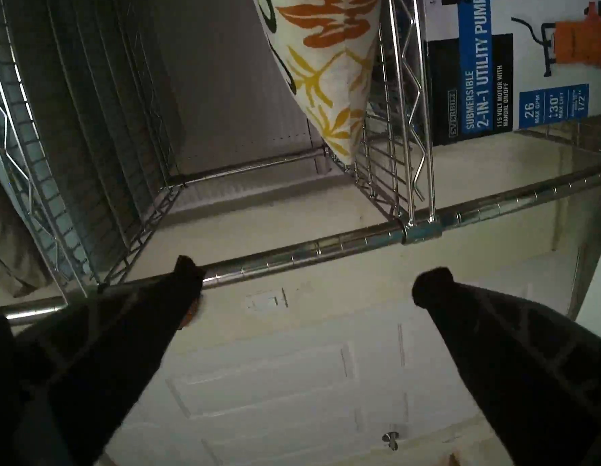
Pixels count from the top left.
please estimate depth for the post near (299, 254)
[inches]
Depth: 13.2 in.
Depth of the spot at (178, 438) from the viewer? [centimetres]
123.2 cm.
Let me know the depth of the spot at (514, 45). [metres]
Around 0.305 m.
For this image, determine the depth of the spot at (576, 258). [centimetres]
Close to 108.2 cm.
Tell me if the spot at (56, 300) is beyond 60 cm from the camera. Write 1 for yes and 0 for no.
0
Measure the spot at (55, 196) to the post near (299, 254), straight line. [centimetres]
Somewhere around 26.1 cm.
